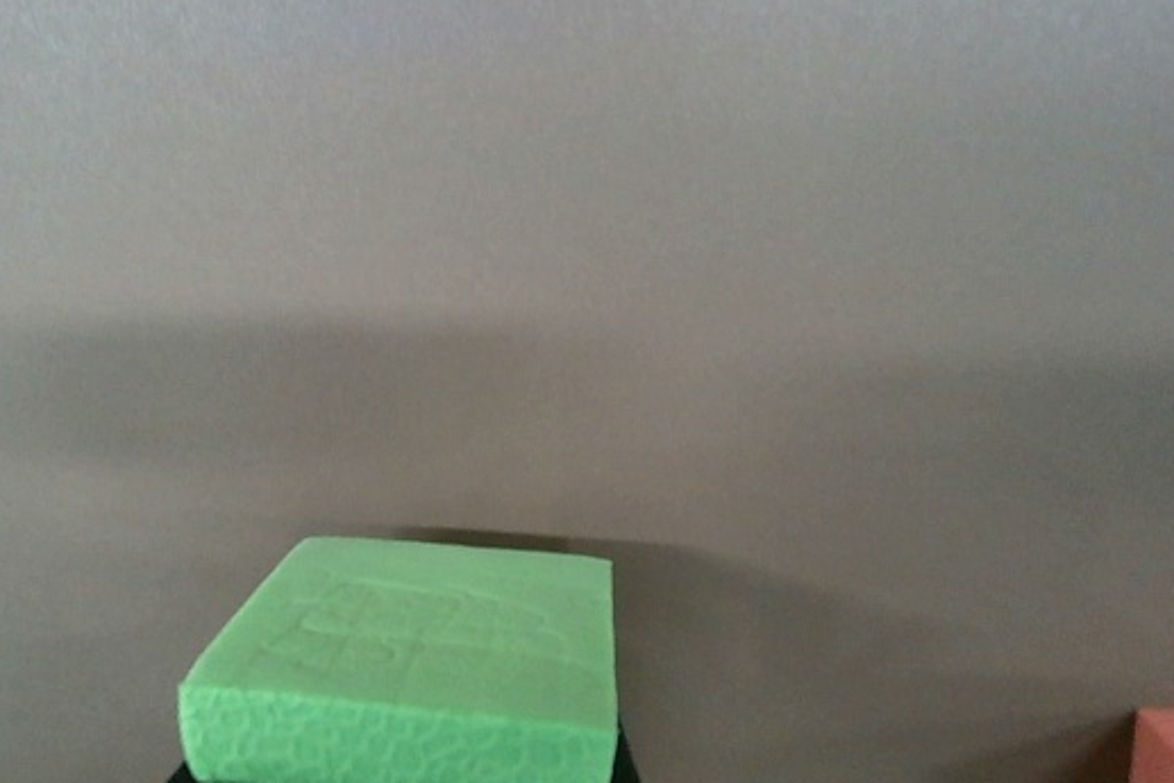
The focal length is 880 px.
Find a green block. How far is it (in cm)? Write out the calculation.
Position in the image: (400, 718)
Edges: (187, 758), (611, 758)
Apparent size = 611 - 187 = 424 px
Physical size: about 5.9 cm
Depth = focal length * physical size / apparent size = 880 * 5.9 / 424 = 12.2 cm
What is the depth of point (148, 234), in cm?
18.5
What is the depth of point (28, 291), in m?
0.193
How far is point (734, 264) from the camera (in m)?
0.169
